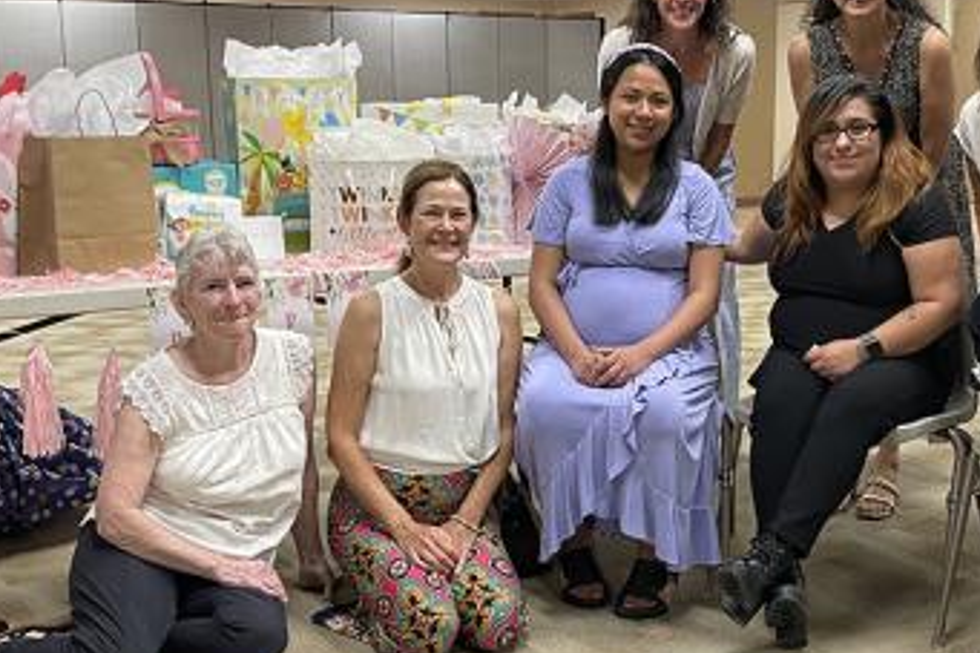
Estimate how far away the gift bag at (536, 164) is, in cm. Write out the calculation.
Edge pixels: (521, 102), (527, 239)
Actual span ≈ 34.7 cm
Span in the image = √((527 − 521)² + (239 − 102)²) = 137 px
Focal length ≈ 1340 px
Distance from the camera = focal length × actual span ÷ span in the image = 1340 × 34.7 ÷ 137 = 339.4 cm
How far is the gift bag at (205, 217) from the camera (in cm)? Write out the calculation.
Edge pixels: (159, 224), (241, 224)
Actual span ≈ 18.9 cm
Span in the image = 241 − 159 = 82 px
Distance from the camera = focal length × actual span ÷ span in the image = 1340 × 18.9 ÷ 82 = 308.9 cm
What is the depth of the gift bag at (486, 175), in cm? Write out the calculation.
Edge pixels: (465, 122), (496, 245)
Actual span ≈ 31.5 cm
Span in the image = √((496 − 465)² + (245 − 122)²) = 127 px
Distance from the camera = focal length × actual span ÷ span in the image = 1340 × 31.5 ÷ 127 = 332.4 cm
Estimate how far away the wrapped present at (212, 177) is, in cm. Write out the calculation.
Edge pixels: (179, 175), (238, 180)
Actual span ≈ 14.4 cm
Span in the image = √((238 − 179)² + (180 − 175)²) = 59 px
Distance from the camera = focal length × actual span ÷ span in the image = 1340 × 14.4 ÷ 59 = 327.1 cm
